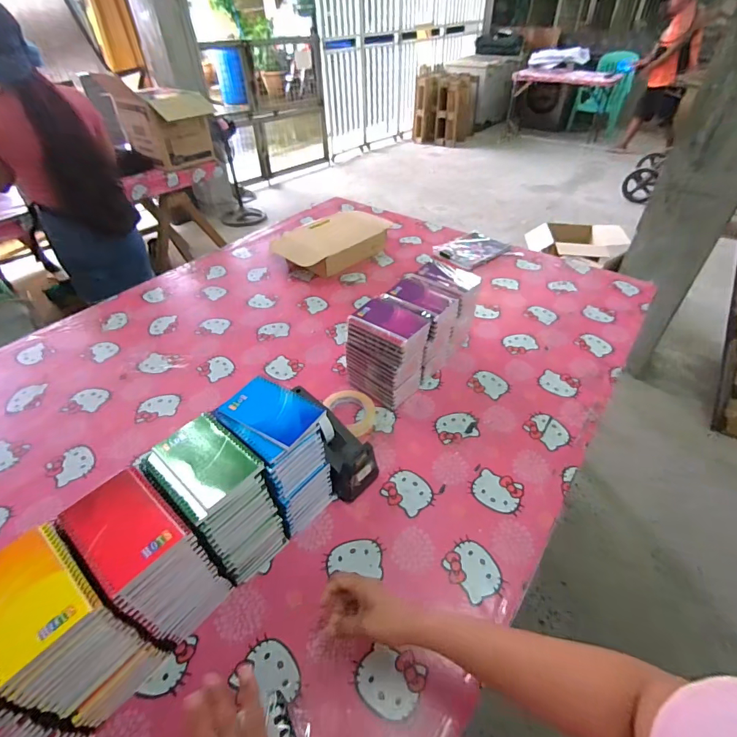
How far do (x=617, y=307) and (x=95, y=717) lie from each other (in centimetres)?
127.3

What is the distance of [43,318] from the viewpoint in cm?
202.0

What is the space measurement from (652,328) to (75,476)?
87.31 inches

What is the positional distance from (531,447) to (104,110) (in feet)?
8.762

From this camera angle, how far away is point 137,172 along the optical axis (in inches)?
72.49

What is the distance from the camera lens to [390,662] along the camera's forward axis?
1.682 ft

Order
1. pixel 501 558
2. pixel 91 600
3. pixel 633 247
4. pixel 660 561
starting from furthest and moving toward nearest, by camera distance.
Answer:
pixel 633 247 → pixel 660 561 → pixel 501 558 → pixel 91 600

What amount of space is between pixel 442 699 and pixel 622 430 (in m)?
2.012

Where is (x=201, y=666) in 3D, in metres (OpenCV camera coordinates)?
(-0.210, 0.374, 0.507)

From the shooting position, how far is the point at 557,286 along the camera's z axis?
114.9 cm

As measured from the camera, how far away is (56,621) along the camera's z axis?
0.375 meters

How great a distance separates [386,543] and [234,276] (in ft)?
3.039

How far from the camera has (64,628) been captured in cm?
37.4

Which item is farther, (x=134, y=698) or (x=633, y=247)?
(x=633, y=247)

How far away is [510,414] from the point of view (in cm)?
81.0

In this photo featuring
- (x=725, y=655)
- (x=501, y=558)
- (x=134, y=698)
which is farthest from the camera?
(x=725, y=655)

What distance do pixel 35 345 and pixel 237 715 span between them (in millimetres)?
1008

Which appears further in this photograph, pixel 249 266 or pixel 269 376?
pixel 249 266

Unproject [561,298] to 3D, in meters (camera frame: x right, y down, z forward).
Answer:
(0.535, -0.194, 1.117)

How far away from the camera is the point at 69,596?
1.285 feet

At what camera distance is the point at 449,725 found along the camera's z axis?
465 mm

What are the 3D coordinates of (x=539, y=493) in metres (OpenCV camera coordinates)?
(0.290, 0.211, 0.684)

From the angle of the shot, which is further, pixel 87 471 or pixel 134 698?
pixel 87 471
